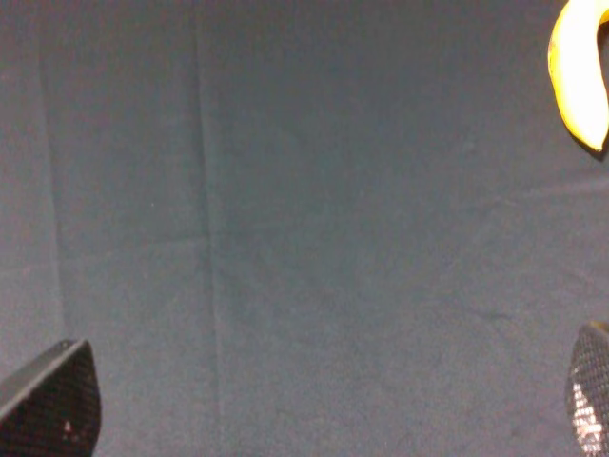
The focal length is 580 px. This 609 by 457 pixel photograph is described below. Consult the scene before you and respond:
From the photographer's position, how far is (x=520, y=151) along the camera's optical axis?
0.435 meters

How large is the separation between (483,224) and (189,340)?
0.700ft

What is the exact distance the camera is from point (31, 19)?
1.645 feet

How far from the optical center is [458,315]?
14.50 inches

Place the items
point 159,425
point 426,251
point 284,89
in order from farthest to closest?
point 284,89 → point 426,251 → point 159,425

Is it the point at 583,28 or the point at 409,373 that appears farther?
the point at 583,28

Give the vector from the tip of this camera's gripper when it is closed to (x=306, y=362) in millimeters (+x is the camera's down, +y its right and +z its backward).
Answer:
(49, -5, -228)

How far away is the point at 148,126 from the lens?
444mm

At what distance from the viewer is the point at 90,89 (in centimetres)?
46.1

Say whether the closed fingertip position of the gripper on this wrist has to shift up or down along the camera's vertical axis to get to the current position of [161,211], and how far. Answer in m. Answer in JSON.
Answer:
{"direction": "up", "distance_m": 0.044}

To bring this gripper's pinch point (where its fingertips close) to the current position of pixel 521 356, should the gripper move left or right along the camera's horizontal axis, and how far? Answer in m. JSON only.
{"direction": "right", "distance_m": 0.126}

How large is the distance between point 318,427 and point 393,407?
4.5 centimetres

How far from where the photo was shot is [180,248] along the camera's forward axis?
0.390m

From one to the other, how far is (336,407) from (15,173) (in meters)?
0.281

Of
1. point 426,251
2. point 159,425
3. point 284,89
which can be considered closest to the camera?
point 159,425

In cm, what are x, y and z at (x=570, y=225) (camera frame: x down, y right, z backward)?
(-0.5, 18.1, -40.4)

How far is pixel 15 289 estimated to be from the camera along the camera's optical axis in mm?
374

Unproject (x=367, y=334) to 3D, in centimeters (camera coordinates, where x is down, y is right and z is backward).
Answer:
(6.4, 3.6, -36.1)

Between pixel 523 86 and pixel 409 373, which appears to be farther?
pixel 523 86

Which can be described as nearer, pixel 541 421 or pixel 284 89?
pixel 541 421

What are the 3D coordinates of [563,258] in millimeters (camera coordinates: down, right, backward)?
(18, 170, -391)

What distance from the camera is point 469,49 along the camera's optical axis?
48.9 cm

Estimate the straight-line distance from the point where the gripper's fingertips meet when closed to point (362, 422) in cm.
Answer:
22.7

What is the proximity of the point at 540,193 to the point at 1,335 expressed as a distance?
372 mm

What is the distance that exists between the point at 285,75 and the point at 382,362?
24.8 cm

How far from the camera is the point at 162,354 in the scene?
1.159 feet

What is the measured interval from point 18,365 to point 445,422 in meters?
0.256
